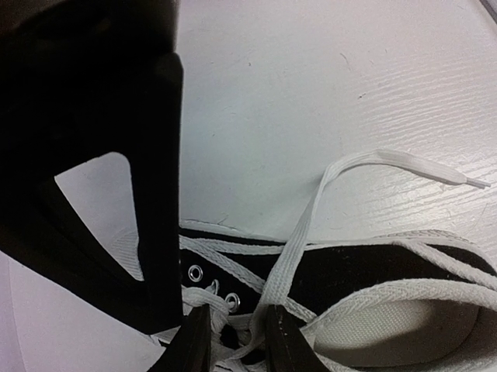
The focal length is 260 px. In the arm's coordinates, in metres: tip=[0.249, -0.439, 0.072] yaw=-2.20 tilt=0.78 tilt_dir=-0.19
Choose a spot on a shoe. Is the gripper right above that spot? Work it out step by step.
Shoe: pixel (368, 318)
Where the gripper would land: (247, 312)
Gap right in the picture ≈ 0.049 m
Gap up in the picture ≈ -0.011 m
Picture right, in the arm's axes = (cos(yaw), sin(yaw)) = (cos(-2.20), sin(-2.20)) = (-0.589, -0.808)
Picture up, in the arm's axes = (-sin(yaw), cos(yaw)) = (0.808, -0.589)
Move = gap right * picture right + gap up * picture up = 0.049 * (-0.589, -0.808) + (-0.011) * (0.808, -0.589) = (-0.038, -0.033) m
Target = tip + move = (0.249, -0.439) + (-0.038, -0.033) = (0.211, -0.472) m
Length of the move = sqrt((-0.038)^2 + (-0.033)^2) = 0.050 m
Lined up (within 0.02 m)? 0.050 >= 0.02, so no
